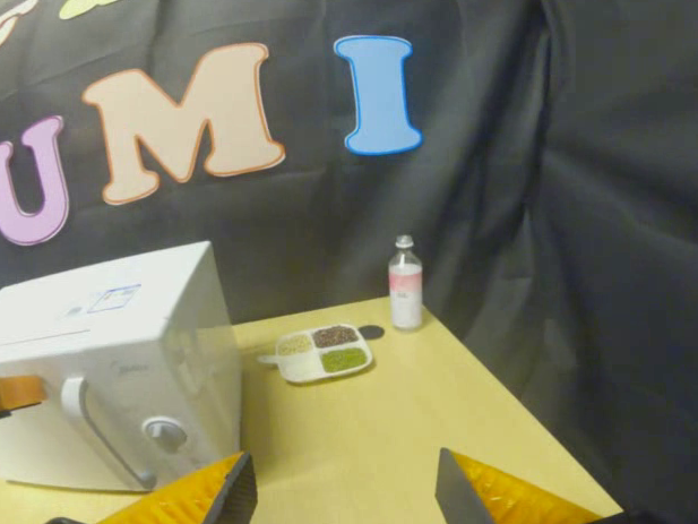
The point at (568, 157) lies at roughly 0.663 m from the camera.
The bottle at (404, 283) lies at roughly 0.612 m from the camera.
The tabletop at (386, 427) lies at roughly 0.414 m from the camera.
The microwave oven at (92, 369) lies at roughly 0.235 m from the camera.
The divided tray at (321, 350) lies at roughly 0.595 m from the camera.
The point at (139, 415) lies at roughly 0.257 m from the camera.
